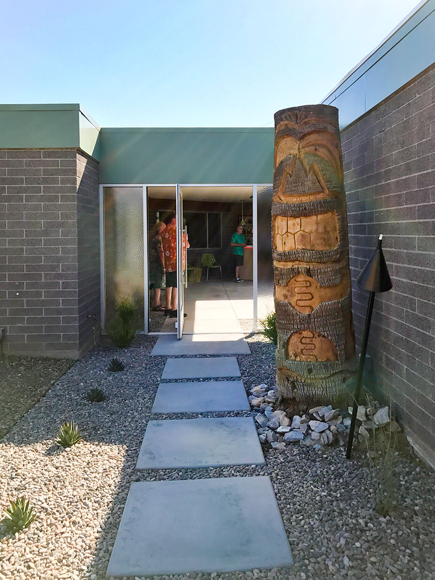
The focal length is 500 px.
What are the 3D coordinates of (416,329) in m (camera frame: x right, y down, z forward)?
(1.38, 0.28, 3.46)

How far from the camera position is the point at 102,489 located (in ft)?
10.0

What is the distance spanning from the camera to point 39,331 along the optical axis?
6.36 metres

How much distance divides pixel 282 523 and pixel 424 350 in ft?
4.95

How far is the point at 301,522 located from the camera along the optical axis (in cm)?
264

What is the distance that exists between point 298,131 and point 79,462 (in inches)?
116

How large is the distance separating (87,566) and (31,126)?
5.25 m

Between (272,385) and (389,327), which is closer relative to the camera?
(389,327)

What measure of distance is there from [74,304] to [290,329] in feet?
10.9

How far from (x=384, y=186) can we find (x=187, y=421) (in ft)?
8.28

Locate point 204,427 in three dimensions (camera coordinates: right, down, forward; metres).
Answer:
(-0.10, 1.11, 4.02)

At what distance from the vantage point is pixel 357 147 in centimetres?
477

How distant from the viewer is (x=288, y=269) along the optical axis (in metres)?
4.03

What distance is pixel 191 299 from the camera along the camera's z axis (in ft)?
37.9

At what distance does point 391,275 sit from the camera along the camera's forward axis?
3.89m

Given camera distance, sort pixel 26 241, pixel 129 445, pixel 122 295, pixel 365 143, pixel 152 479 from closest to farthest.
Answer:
pixel 152 479, pixel 129 445, pixel 365 143, pixel 26 241, pixel 122 295

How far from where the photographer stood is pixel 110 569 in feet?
7.43

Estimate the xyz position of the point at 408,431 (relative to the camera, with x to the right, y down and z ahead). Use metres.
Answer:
(1.37, 1.02, 3.57)

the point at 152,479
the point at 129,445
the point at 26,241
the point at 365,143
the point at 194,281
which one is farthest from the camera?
the point at 194,281

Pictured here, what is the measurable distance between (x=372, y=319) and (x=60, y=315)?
3.87 metres

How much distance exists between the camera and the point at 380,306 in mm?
4215

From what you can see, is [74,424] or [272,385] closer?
[74,424]

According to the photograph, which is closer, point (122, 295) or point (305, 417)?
point (305, 417)
